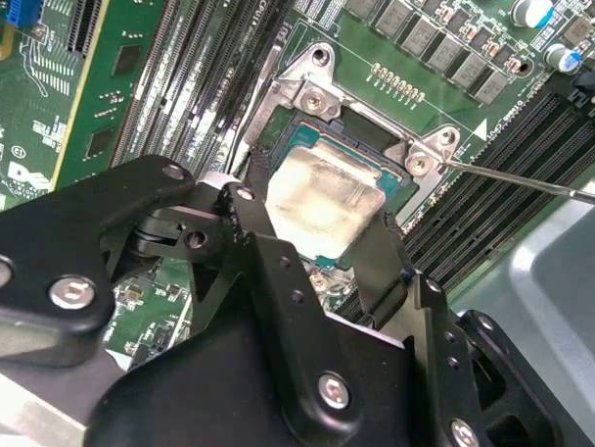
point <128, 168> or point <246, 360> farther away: point <128, 168>
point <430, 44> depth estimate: 12.4cm
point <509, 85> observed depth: 13.5cm
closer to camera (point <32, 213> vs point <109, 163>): point <32, 213>
